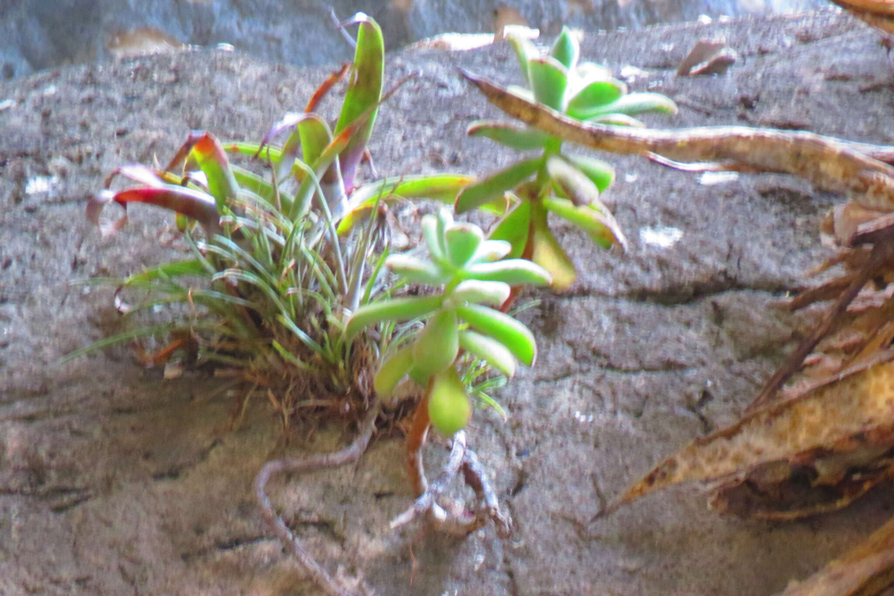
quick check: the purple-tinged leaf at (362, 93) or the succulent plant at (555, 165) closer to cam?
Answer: The succulent plant
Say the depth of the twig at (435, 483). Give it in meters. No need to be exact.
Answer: 0.36 meters
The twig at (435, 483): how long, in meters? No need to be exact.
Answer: 0.04 meters
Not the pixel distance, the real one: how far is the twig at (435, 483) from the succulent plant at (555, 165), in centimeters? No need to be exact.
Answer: 12 centimeters
